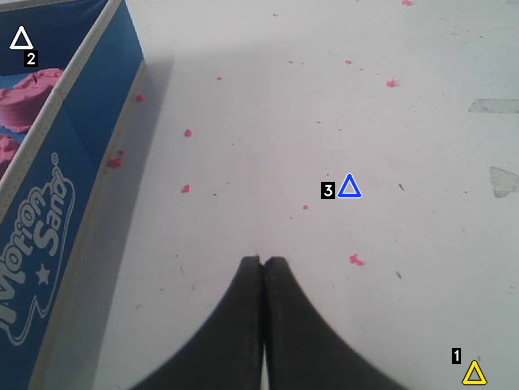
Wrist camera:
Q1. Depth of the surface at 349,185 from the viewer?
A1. 31.3 centimeters.

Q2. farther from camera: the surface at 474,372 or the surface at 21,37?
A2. The surface at 21,37.

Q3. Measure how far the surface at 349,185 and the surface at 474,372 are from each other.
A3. 14.3 centimeters.

